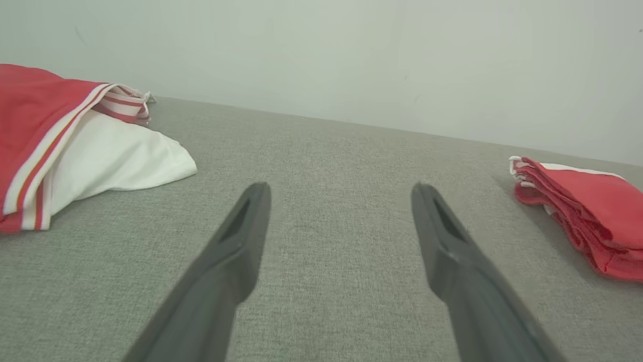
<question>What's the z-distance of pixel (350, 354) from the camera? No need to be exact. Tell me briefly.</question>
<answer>Pixel (350, 354) is at a depth of 20cm.</answer>
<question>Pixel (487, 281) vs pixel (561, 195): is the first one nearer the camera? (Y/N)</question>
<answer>Y.</answer>
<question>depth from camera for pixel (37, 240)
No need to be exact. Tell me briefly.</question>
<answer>Pixel (37, 240) has a depth from the camera of 22cm.</answer>
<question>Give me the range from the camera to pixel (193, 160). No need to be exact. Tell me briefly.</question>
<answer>Relative to the camera, pixel (193, 160) sits at a depth of 32cm.</answer>
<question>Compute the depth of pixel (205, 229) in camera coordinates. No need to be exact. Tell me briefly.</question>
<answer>The camera sees pixel (205, 229) at a depth of 25cm.</answer>
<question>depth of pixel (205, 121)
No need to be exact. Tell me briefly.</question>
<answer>Pixel (205, 121) appears at a camera distance of 40cm.</answer>
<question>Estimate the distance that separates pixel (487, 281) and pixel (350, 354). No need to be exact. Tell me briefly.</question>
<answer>Pixel (487, 281) and pixel (350, 354) sit about 15cm from each other.</answer>
